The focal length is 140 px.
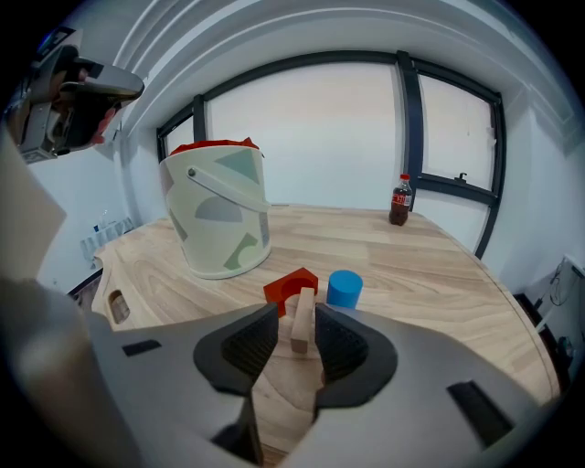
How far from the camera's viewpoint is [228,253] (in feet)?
0.640

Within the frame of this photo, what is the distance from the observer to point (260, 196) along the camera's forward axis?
0.706 feet

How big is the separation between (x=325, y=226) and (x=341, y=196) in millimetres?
636

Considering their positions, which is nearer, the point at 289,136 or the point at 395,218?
the point at 395,218

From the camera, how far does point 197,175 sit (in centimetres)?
14.1

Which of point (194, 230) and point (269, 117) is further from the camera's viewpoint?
point (269, 117)

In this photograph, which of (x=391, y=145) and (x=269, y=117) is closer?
(x=391, y=145)

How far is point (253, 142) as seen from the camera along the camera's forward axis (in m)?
0.953

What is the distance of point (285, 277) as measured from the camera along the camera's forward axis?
0.550ft

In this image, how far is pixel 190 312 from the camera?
14.3 cm

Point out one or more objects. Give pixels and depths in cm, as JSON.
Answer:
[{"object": "red six-sided block", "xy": [291, 284], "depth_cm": 16.6}, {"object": "plain wooden block", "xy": [300, 319], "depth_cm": 11.5}, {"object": "blue cylinder", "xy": [344, 288], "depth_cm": 10.6}]

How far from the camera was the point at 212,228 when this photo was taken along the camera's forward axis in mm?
173

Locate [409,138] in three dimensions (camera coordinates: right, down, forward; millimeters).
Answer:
(688, -584, 581)

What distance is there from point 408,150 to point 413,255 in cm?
80.7

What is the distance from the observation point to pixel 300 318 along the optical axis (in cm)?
11.6

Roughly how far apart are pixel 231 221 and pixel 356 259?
0.726ft

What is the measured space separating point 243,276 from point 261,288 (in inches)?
1.75

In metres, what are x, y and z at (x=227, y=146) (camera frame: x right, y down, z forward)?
(-0.086, -0.114, 0.149)
